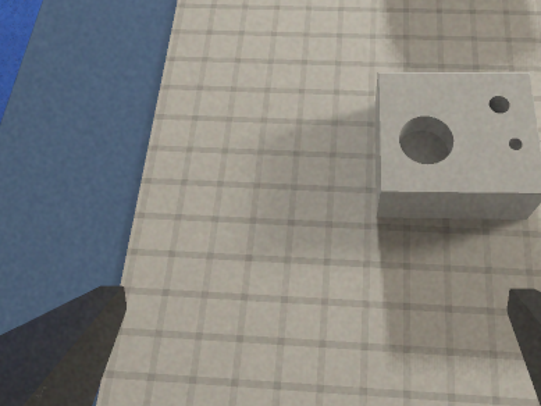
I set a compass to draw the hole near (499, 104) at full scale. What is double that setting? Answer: 1 centimetre
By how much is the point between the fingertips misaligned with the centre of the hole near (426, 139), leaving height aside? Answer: 10 centimetres
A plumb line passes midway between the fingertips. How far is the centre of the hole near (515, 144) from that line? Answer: 12 centimetres
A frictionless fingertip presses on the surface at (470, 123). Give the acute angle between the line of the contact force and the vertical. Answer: 0 degrees
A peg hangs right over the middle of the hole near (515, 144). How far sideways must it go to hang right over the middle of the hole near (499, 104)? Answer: 2 centimetres
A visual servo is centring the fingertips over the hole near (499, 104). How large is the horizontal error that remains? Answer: 13 centimetres
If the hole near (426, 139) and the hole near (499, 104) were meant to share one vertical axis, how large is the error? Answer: 4 centimetres
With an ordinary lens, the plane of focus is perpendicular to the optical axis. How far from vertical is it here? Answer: 68 degrees
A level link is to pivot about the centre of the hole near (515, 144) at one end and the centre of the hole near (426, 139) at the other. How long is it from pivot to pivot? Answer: 4 centimetres
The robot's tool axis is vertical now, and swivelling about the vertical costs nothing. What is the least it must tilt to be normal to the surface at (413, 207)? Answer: 90 degrees
